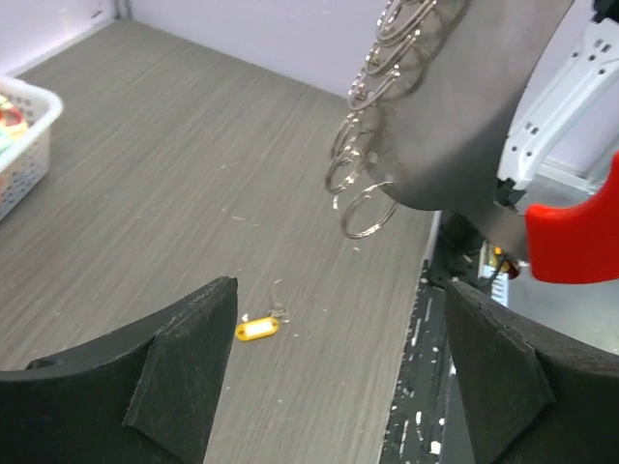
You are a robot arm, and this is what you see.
depth reading for pixel column 510, row 293:
58.0cm
real distance pixel column 510, row 293 to pixel column 350, row 33:
53.7cm
depth separation pixel column 523, row 440 to pixel column 326, row 207:
55.3cm
deeper object, pixel column 418, row 246 vs pixel column 350, row 33:
Pixel column 350, row 33
